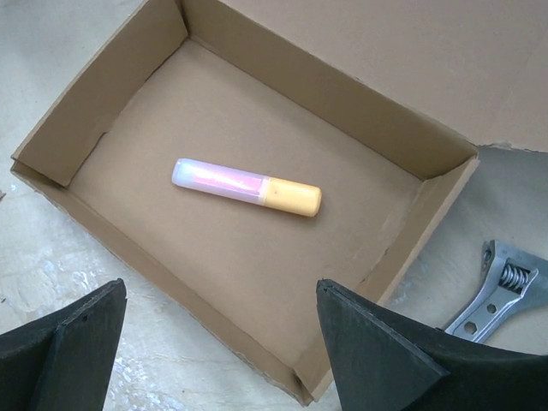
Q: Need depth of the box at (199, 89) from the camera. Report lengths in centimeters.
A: Somewhere near 33.0 cm.
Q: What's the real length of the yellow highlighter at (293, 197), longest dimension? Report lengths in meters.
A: close to 0.117 m
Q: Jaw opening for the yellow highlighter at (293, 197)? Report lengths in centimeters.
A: About 2.2 cm.
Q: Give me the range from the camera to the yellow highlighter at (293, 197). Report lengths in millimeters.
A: Maybe 280 mm.
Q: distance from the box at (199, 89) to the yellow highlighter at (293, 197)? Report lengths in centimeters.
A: I'd say 13.2 cm.
